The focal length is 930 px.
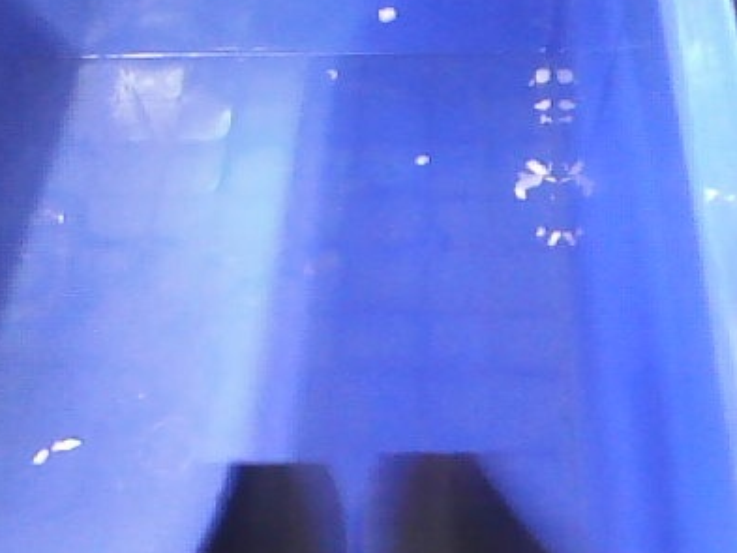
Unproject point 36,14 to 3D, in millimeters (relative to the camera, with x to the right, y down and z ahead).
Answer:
(-168, -133, 470)

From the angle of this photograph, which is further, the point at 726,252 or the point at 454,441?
the point at 454,441

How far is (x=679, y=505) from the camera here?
23.3 centimetres

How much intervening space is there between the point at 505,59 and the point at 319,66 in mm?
95

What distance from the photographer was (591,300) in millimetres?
378

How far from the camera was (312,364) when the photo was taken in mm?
384

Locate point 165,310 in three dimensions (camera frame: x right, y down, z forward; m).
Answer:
(-0.088, 0.015, 0.403)

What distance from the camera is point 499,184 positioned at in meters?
0.432

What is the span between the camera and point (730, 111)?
22.1 centimetres

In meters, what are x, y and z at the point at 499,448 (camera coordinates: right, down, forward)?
(0.050, 0.066, 0.359)

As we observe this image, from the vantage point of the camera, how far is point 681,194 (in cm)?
22.2

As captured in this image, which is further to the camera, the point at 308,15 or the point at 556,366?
the point at 308,15

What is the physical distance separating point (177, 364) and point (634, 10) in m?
0.224

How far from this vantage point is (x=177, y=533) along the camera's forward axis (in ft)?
1.139

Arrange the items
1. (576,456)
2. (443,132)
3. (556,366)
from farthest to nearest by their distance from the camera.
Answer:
1. (443,132)
2. (556,366)
3. (576,456)

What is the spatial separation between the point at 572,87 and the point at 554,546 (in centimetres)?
21.7

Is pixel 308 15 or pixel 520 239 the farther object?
pixel 308 15

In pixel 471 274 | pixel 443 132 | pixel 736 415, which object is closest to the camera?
pixel 736 415

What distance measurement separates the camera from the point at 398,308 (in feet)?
1.304

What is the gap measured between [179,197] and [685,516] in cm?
28.5

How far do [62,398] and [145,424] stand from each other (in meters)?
0.038

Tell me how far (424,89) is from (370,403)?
0.176 meters

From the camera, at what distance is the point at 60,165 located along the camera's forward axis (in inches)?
17.80
